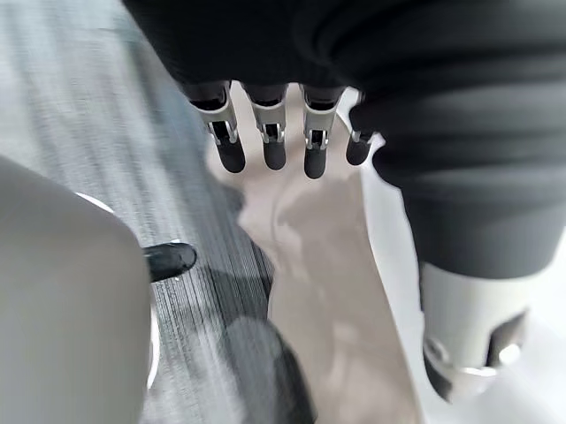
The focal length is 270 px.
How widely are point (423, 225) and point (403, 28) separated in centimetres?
4.2

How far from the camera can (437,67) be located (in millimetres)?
47

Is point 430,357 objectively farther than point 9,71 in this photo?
No

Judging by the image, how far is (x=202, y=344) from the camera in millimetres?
595

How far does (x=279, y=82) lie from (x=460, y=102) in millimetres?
53

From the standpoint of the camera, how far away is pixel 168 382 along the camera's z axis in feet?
1.845

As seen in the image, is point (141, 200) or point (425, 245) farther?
point (141, 200)

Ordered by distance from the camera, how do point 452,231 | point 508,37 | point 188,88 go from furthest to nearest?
point 188,88
point 452,231
point 508,37

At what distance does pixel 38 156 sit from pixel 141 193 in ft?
0.672

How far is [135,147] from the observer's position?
0.604 metres

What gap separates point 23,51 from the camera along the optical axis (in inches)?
22.11

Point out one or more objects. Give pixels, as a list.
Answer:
- tan bed skirt [327,292]

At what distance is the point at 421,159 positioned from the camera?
0.188 feet

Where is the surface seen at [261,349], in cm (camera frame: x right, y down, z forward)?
(-7.0, 31.0, 64.2)

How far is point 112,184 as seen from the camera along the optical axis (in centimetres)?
57.9

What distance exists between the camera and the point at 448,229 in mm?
61

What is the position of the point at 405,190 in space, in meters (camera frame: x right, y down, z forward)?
(0.027, -0.007, 0.064)

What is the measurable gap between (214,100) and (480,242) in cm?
11.4
